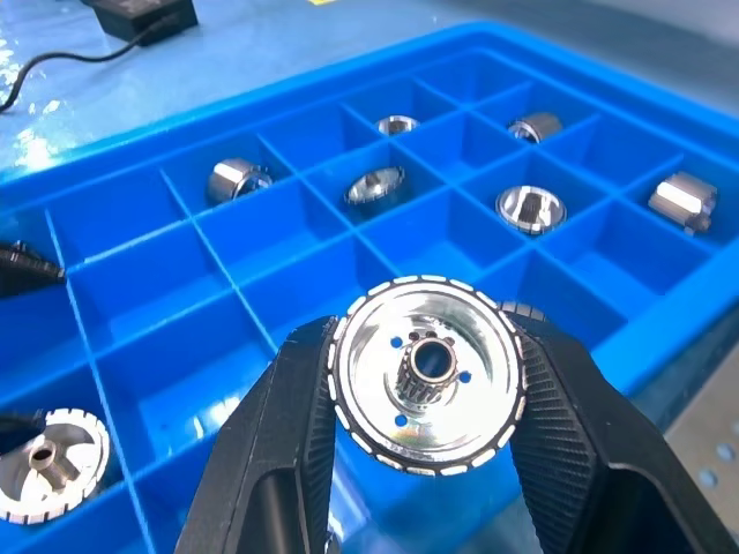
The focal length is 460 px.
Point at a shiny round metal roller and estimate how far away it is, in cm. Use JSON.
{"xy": [427, 368], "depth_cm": 8.3}
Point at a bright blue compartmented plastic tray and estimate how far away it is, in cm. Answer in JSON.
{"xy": [183, 297], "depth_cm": 20.9}
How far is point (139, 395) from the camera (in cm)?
17.7
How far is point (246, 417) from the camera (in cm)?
7.0
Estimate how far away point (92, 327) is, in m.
0.176
